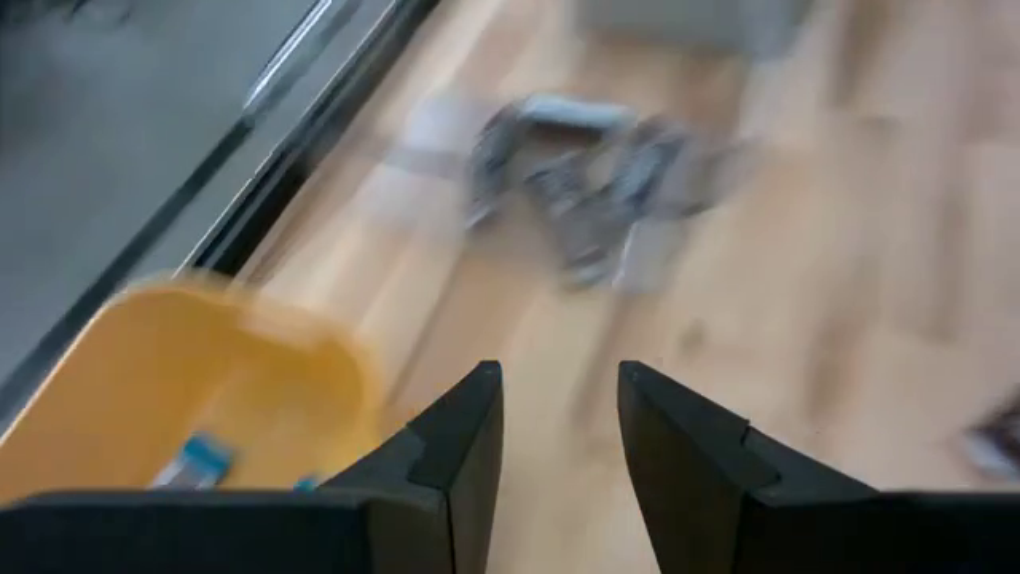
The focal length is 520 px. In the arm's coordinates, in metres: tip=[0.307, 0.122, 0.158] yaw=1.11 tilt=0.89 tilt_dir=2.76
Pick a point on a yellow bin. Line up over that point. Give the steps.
Yellow bin: at (193, 359)
Where the gripper would land: (569, 502)
Error right in the picture ≈ -0.192 m
Error up in the picture ≈ 0.067 m
Picture right, in the arm's axes = (cos(yaw), sin(yaw)) = (cos(1.11), sin(1.11)) = (0.445, 0.896)
Picture up, in the arm's axes = (-sin(yaw), cos(yaw)) = (-0.896, 0.445)
Move = error right × picture right + error up × picture up = -0.192 × (0.445, 0.896) + 0.067 × (-0.896, 0.445) = (-0.145, -0.142) m
Goal = tip + move = (0.307, 0.122) + (-0.145, -0.142) = (0.162, -0.020) m
Distance to move = √((-0.145)² + (-0.142)²) = 0.203 m
Lined up already (within 0.02 m)? 0.203 ≥ 0.02, so no
